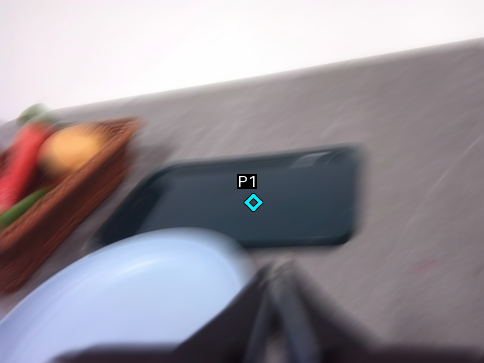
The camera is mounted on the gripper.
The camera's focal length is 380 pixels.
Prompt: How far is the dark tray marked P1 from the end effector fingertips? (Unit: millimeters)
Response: 260 millimeters

